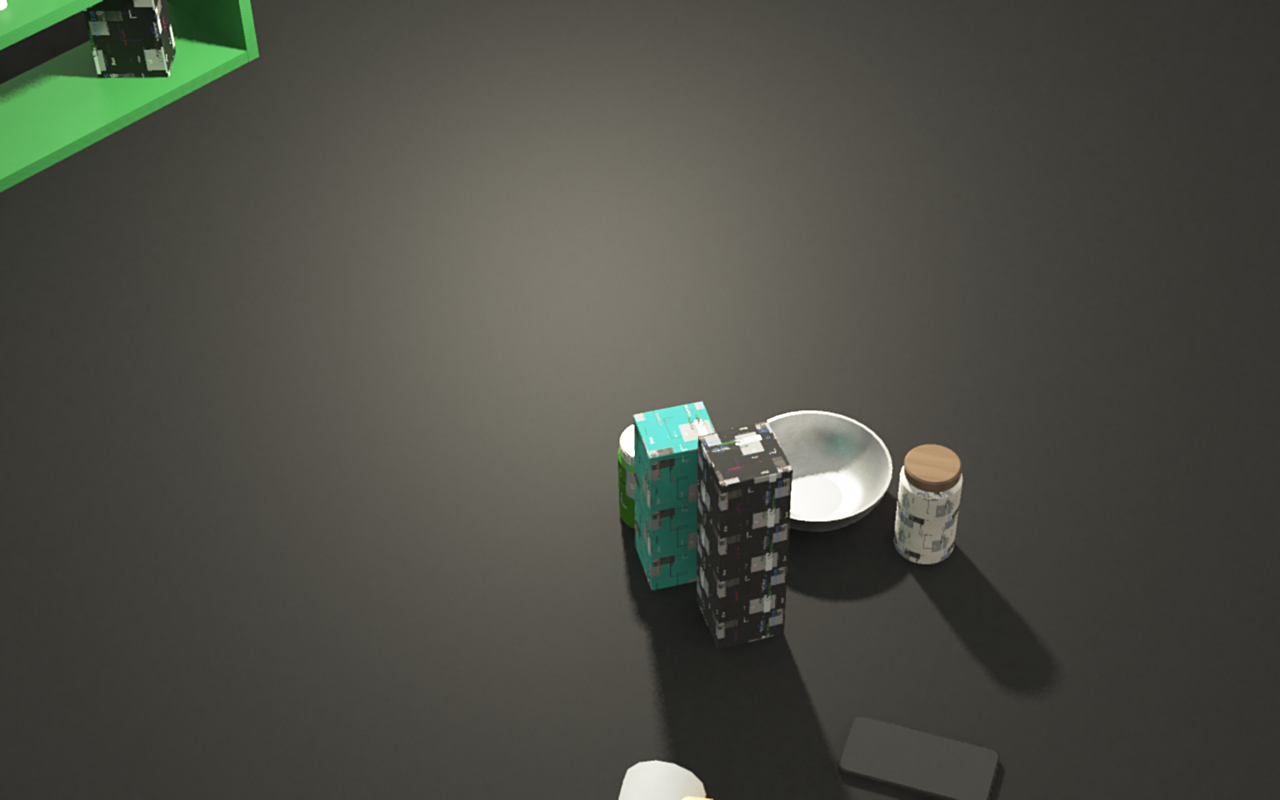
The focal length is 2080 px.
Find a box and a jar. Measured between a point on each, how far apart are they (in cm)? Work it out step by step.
Box: pixel (742, 533), depth ≈ 197.1 cm
Jar: pixel (928, 504), depth ≈ 209.0 cm
Gap across the image ≈ 19.4 cm
Depth gap = 209.0 - 197.1 = 11.9 cm
Straight-line distance = √(gap across the image² + depth gap²) = √(19.4² + 11.9²) = 22.8 cm
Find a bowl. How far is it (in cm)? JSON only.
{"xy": [831, 468], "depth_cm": 225.3}
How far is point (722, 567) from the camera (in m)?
2.00
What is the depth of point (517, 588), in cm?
214.1
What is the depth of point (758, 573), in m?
2.02
